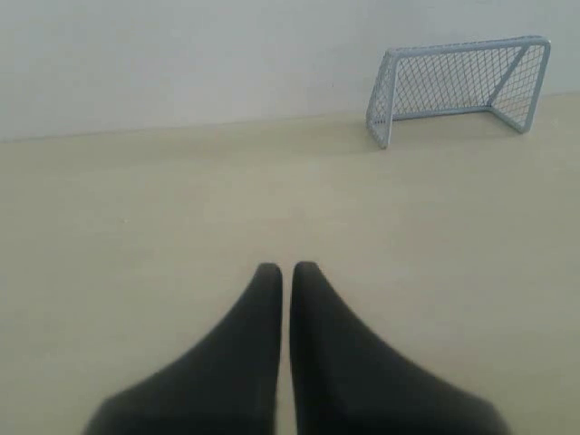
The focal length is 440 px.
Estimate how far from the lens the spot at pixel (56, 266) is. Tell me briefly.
Close to 41.8 cm.
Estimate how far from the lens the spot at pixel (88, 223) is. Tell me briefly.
Close to 47.4 cm.
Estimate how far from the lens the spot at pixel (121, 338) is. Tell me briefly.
Close to 34.2 cm.
